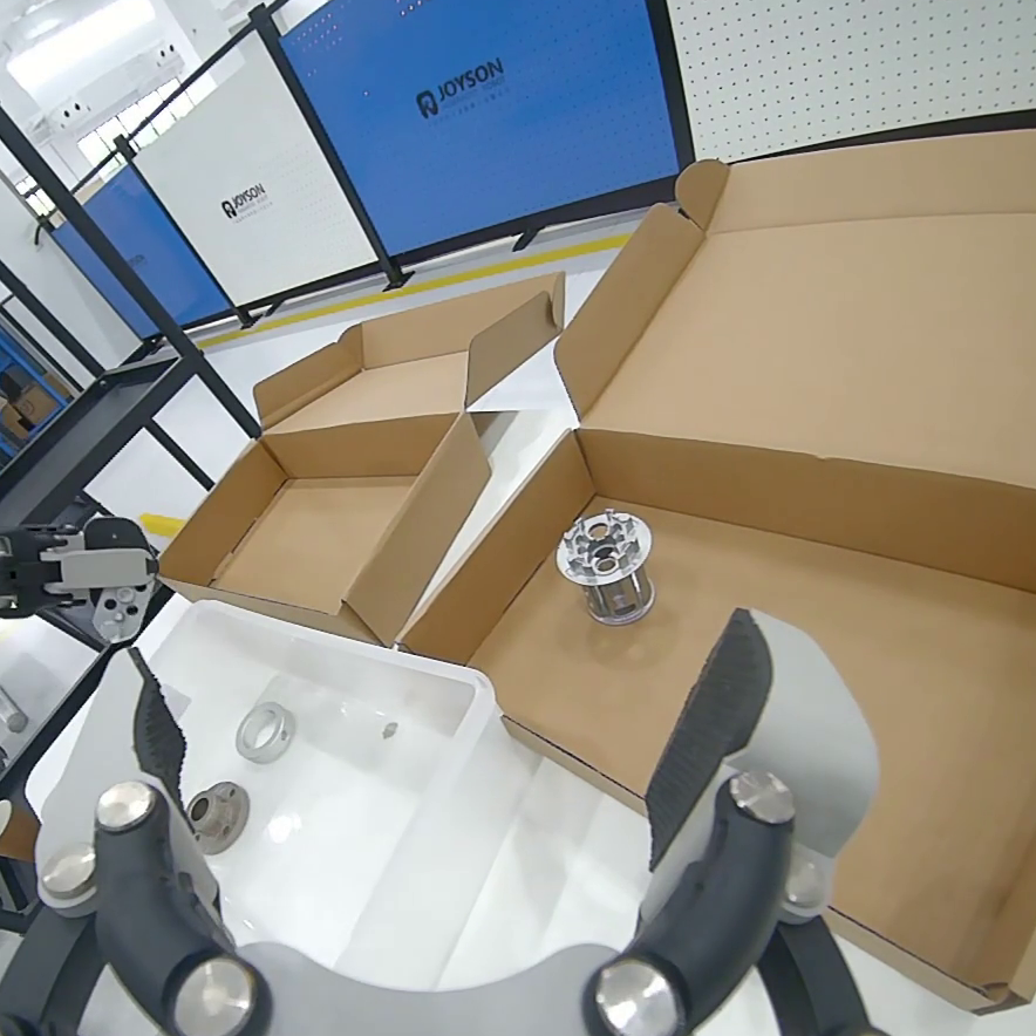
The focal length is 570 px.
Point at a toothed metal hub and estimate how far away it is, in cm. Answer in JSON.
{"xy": [601, 554], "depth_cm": 33.2}
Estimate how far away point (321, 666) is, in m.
0.406
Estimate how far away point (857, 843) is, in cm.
24.2
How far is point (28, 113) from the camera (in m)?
2.892
